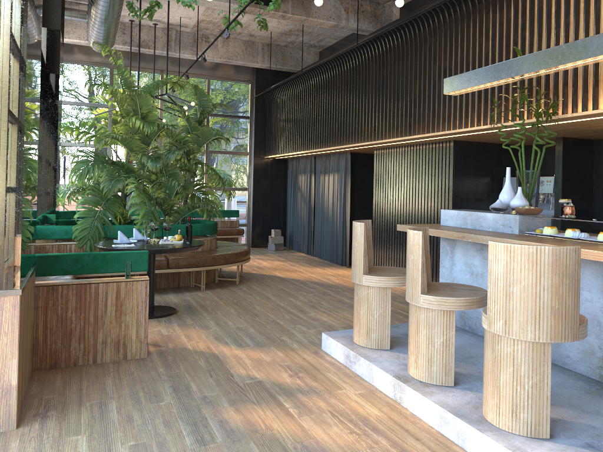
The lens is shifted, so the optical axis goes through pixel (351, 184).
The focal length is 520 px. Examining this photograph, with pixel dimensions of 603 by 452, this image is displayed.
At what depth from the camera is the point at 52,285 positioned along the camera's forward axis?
3.86m

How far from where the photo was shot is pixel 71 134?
7.45 m

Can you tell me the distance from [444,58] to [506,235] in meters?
2.73

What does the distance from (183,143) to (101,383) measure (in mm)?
4841

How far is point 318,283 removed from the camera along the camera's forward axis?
755 centimetres

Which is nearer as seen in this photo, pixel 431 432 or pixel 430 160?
pixel 431 432

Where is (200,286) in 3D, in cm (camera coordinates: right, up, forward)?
(-204, -139, 709)

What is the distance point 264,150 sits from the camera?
467 inches

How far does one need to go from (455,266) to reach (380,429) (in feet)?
6.81

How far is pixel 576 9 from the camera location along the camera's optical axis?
4.42 meters

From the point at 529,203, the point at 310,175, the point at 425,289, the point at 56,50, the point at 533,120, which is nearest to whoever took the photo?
the point at 425,289

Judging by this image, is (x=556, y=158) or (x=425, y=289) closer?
(x=425, y=289)

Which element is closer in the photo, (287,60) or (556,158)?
(556,158)

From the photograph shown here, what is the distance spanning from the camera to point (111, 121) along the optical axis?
10562mm

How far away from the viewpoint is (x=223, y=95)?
1166 cm

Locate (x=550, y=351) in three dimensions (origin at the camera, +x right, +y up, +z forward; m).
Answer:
(1.00, -0.84, 2.62)

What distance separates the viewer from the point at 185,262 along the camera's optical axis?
6.61 m

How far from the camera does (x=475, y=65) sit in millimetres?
5597

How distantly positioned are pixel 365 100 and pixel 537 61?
12.9ft

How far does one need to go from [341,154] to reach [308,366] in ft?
18.9

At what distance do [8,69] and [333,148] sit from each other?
5923 mm

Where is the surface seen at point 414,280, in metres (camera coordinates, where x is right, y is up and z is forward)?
(0.41, -0.63, 3.39)

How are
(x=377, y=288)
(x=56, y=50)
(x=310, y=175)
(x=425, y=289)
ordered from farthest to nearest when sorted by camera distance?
(x=310, y=175) → (x=56, y=50) → (x=377, y=288) → (x=425, y=289)
